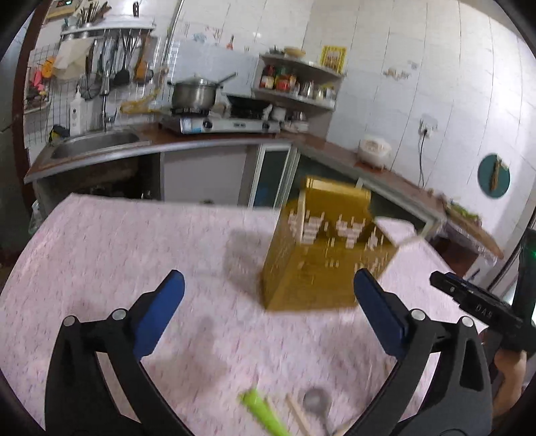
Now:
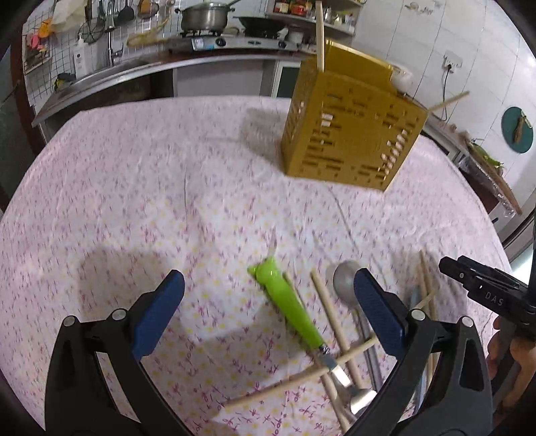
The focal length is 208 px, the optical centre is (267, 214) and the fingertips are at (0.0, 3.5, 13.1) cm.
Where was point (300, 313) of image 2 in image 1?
[277, 425]
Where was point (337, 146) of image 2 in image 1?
[315, 277]
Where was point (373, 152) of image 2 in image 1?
[347, 278]
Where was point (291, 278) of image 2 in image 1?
[271, 401]
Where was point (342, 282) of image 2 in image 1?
[310, 402]
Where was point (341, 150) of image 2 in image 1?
[318, 280]
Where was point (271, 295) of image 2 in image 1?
[255, 412]
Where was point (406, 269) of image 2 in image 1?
[369, 378]
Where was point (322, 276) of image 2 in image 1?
[295, 396]
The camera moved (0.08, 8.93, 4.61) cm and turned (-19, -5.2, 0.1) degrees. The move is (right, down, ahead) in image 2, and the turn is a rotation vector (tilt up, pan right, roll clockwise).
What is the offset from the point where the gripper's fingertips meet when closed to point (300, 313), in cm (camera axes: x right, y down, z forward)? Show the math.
Same point in image 1: (277, 425)
Lens distortion: too large to triangulate
Depth ≈ 13.7 cm
Right of the camera ≈ 2.4 cm
Down from the camera ≈ 7.2 cm
From the fingertips = (right, down, depth) - fingertips = (2.4, 7.2, 13.7) - (0.0, 3.5, 13.1) = (2.4, 3.7, 0.6) cm
Between the fingers? no
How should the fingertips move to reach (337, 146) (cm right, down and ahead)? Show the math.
Same point in image 1: (315, 277)
Lens distortion: too large to triangulate
Depth ≈ 21.2 cm
Right of the camera ≈ 7.8 cm
Down from the camera ≈ -7.5 cm
From the fingertips = (right, down, depth) - fingertips = (7.8, -7.5, 21.2) - (0.0, 3.5, 13.1) = (7.8, -11.0, 8.1) cm
Between the fingers? no
